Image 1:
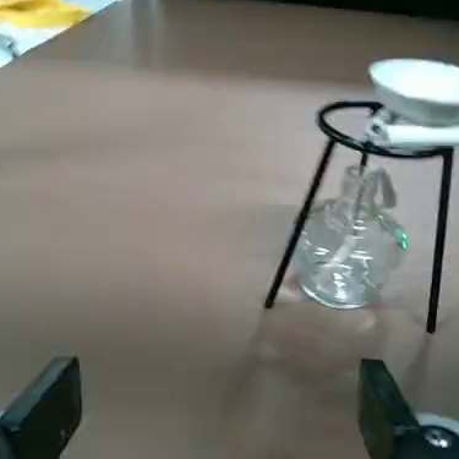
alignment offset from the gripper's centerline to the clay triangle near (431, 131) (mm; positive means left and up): [-103, 80]
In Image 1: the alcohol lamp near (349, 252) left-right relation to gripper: right
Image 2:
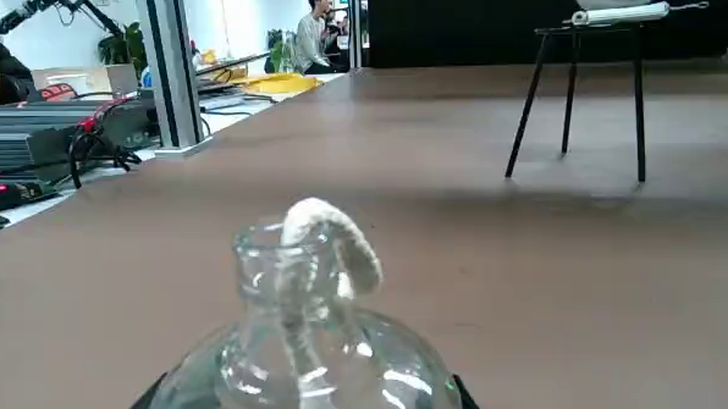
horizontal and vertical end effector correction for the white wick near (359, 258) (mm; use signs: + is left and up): [-14, 45]
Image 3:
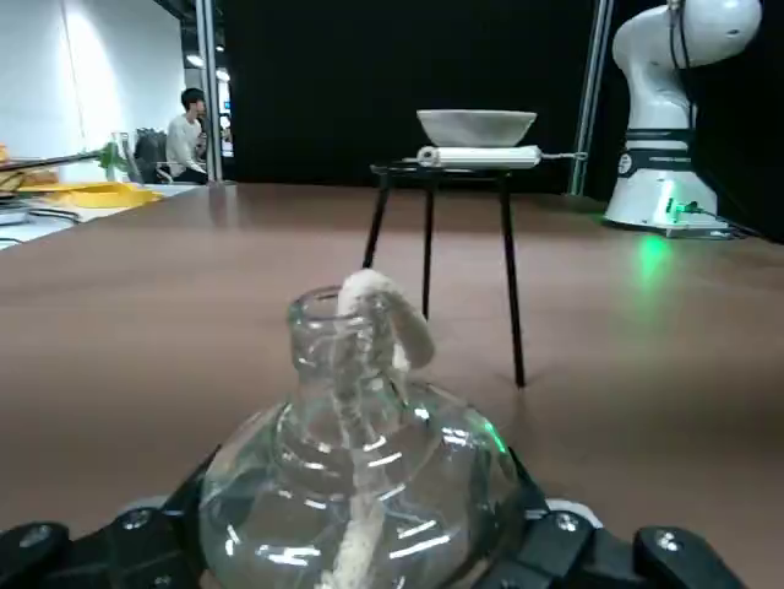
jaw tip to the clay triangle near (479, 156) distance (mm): 167
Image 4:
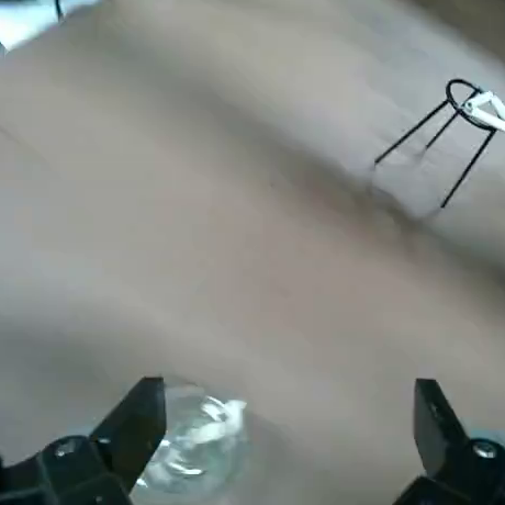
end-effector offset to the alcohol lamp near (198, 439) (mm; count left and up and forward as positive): [83, -116, 151]
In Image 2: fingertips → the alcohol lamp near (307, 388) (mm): 53
